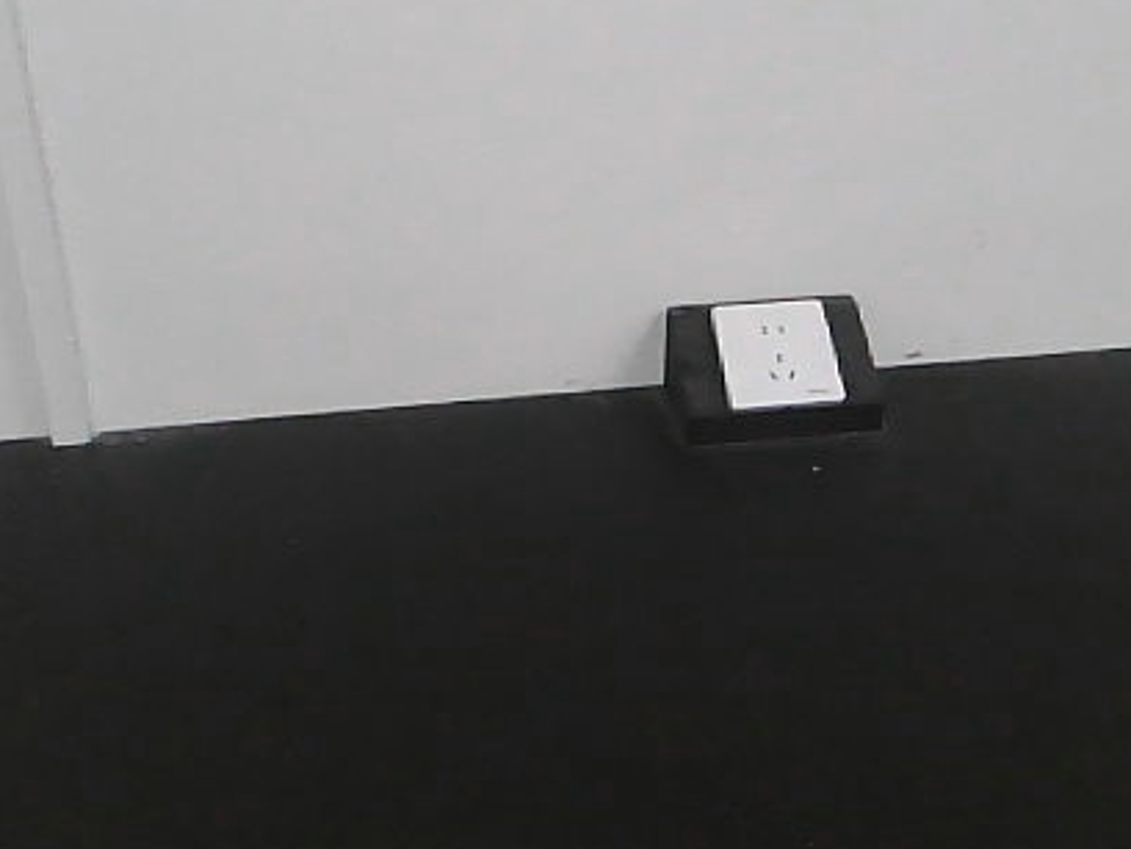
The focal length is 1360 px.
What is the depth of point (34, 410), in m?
0.992
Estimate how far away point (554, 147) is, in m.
0.964
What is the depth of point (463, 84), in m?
0.934
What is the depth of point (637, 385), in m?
1.052
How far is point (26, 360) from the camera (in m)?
0.970
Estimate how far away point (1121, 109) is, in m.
1.029
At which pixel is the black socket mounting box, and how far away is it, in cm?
(764, 369), 98.4 cm
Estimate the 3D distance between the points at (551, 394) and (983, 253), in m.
0.349
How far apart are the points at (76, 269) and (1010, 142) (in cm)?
67.9
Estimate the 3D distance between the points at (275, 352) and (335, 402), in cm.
6.0
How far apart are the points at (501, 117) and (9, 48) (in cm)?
32.0
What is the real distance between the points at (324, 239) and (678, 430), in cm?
28.8
